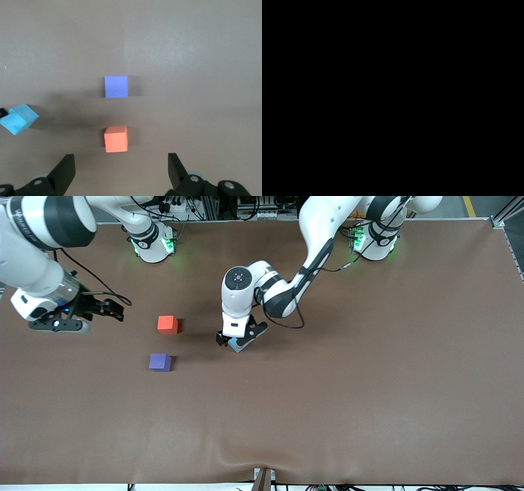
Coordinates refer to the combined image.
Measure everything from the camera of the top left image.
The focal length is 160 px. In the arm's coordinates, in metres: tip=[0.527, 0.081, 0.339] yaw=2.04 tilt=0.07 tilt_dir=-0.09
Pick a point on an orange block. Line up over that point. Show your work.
Orange block: at (116, 139)
Spot straight below the gripper: (131, 98)
Gap right in the image ≈ -0.045 m
Gap up in the image ≈ -0.111 m
Image right, in the arm's axes = (cos(yaw), sin(yaw)) = (cos(2.04), sin(2.04)) = (-0.452, 0.892)
Image up, in the arm's axes = (-sin(yaw), cos(yaw)) = (-0.892, -0.452)
Move = gap right × image right + gap up × image up = -0.045 × (-0.452, 0.892) + (-0.111) × (-0.892, -0.452) = (0.119, 0.010) m
New position = tip + move = (0.527, 0.081) + (0.119, 0.010) = (0.646, 0.091) m
Length of the move = √(0.119² + 0.010²) = 0.119 m
Lined up to begin with (within 0.02 m)? 0.119 ≥ 0.02, so no
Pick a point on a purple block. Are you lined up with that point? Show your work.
Purple block: at (116, 86)
Spot straight below the gripper: (131, 98)
Gap right in the image ≈ -0.040 m
Gap up in the image ≈ 0.045 m
Image right, in the arm's axes = (cos(yaw), sin(yaw)) = (cos(2.04), sin(2.04)) = (-0.452, 0.892)
Image up, in the arm's axes = (-sin(yaw), cos(yaw)) = (-0.892, -0.452)
Move = gap right × image right + gap up × image up = -0.040 × (-0.452, 0.892) + 0.045 × (-0.892, -0.452) = (-0.022, -0.056) m
New position = tip + move = (0.527, 0.081) + (-0.022, -0.056) = (0.505, 0.025) m
Length of the move = √((-0.022)² + (-0.056)²) = 0.060 m
Lined up (within 0.02 m)? 0.060 ≥ 0.02, so no
